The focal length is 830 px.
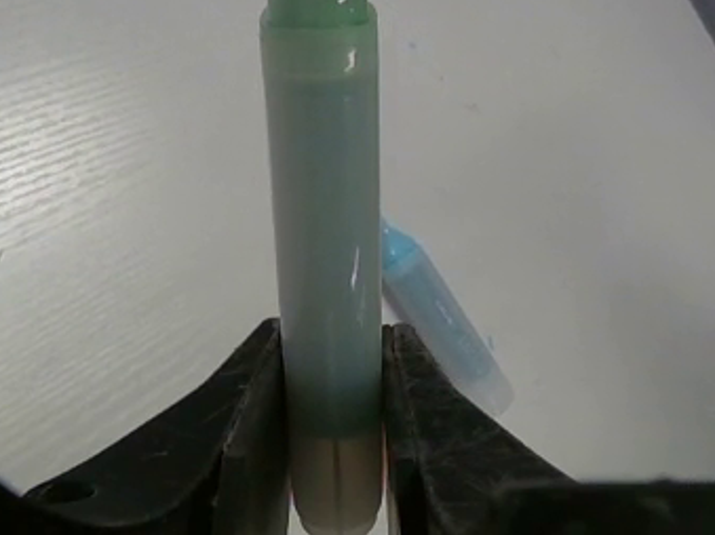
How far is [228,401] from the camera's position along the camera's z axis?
0.339 ft

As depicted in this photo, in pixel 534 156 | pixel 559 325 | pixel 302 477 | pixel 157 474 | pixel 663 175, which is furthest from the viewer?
pixel 663 175

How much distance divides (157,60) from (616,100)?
11.92 inches

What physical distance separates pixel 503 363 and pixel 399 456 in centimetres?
29.6

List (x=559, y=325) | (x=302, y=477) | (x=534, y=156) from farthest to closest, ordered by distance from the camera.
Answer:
(x=534, y=156), (x=559, y=325), (x=302, y=477)

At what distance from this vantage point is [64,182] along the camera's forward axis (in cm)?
28.0

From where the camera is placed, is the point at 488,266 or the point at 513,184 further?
the point at 513,184

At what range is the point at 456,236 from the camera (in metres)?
0.381

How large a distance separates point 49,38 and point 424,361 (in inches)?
9.17

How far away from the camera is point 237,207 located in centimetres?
31.7

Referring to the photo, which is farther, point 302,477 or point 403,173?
point 403,173

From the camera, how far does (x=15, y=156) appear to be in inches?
10.76

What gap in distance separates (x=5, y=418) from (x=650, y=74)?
0.452m

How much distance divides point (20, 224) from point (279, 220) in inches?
7.42

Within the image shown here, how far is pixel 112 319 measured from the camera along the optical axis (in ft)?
0.903

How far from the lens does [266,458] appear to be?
0.086 metres

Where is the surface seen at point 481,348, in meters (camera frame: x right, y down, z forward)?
(0.053, 0.035, 0.354)

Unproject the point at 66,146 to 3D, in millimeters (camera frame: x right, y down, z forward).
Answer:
(-100, -42, 285)

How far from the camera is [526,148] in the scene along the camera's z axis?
0.434m

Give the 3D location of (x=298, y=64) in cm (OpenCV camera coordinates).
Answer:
(-0.7, -2.4, 9.6)

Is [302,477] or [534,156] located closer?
[302,477]

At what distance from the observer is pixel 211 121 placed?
0.323 metres

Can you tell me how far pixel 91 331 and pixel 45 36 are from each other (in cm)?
10.9
